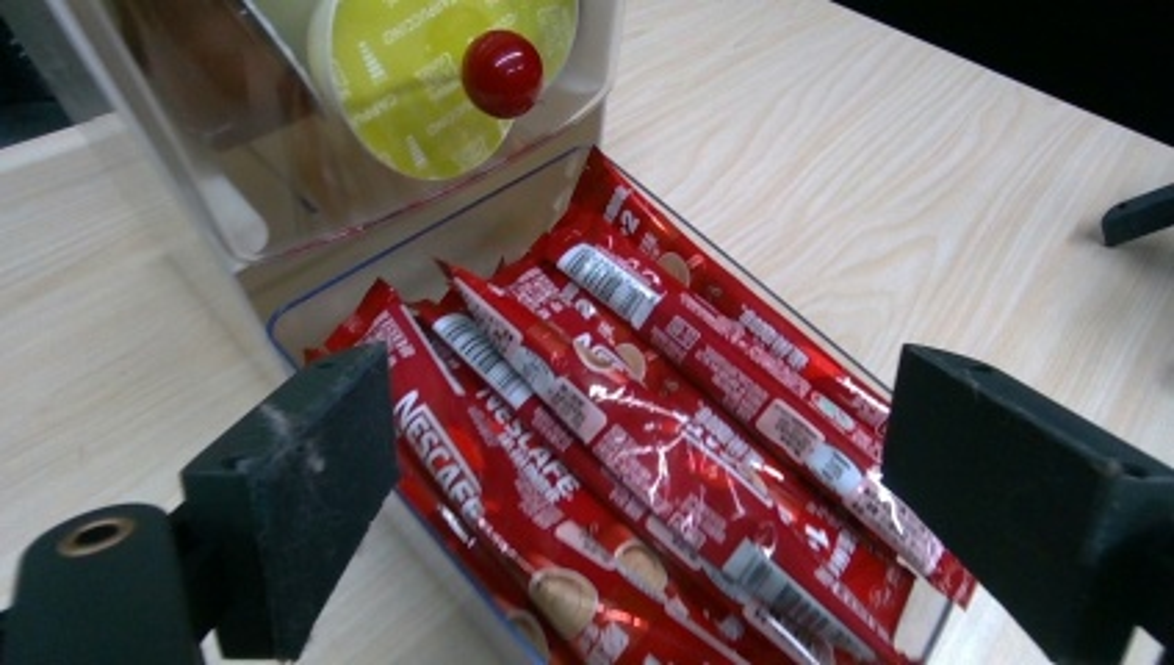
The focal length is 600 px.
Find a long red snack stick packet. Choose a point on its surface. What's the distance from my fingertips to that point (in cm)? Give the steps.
Where the fingertips would meet: at (638, 372), depth: about 11.4 cm
Long red snack stick packet: at (710, 505), depth: about 14.4 cm
Forward = object depth - fingertip depth = 14.4 - 11.4 = 3.0 cm
Right of the fingertips: about 2.0 cm
Down from the fingertips: about 3.4 cm
Total distance = sqrt(forward^2 + right^2 + down^2) = sqrt(3.0^2 + 2.0^2 + 3.4^2) = 5.0 cm
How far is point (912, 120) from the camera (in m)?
0.384
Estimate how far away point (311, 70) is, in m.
0.129
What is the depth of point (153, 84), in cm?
11.0
